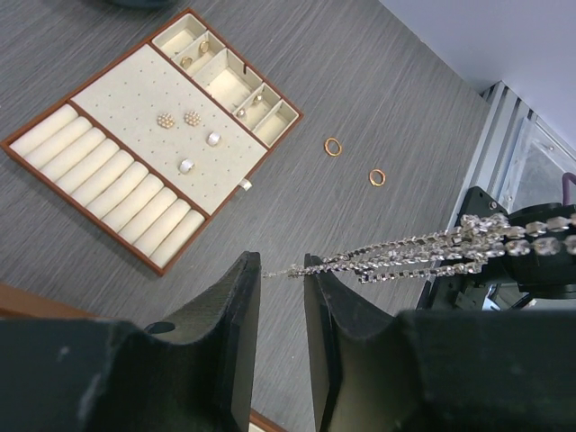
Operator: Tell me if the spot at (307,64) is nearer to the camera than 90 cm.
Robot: Yes.
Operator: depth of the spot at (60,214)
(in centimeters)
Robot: 28.5 cm.
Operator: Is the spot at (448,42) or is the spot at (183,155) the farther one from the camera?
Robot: The spot at (448,42).
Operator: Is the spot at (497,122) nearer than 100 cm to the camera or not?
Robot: Yes.
